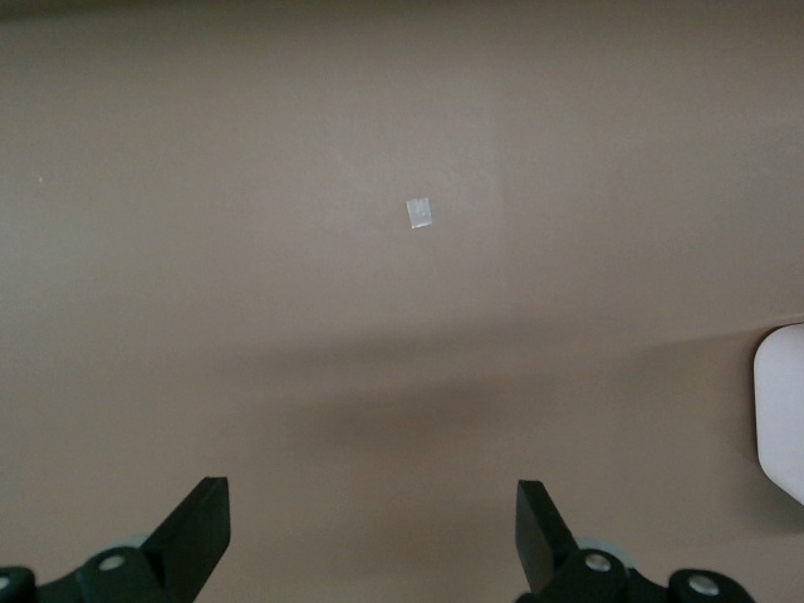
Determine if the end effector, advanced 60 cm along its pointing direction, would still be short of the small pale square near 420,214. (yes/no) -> No
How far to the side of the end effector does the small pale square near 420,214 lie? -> Right 0.024 m
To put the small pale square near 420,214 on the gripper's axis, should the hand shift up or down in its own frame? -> Up
